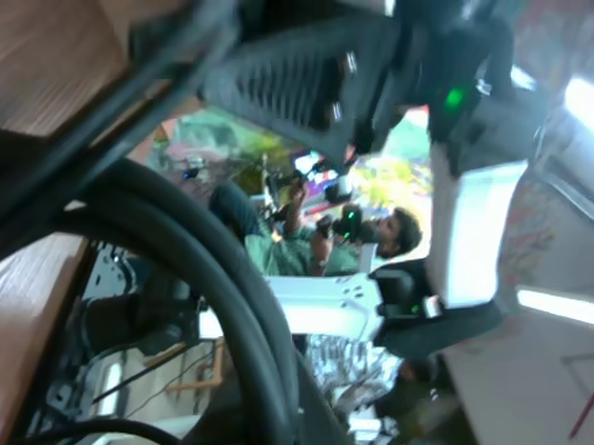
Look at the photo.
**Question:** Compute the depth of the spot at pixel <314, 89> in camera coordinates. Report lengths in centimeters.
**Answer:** 15.4 centimeters.

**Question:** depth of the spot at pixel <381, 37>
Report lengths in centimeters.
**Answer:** 15.4 centimeters.

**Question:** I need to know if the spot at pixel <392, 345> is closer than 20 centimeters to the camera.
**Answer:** No.

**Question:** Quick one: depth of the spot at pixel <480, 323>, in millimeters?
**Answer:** 430 millimeters.

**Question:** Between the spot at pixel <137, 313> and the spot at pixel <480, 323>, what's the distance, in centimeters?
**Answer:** 35.8 centimeters.

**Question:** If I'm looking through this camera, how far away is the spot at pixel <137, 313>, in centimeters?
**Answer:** 40.4 centimeters.

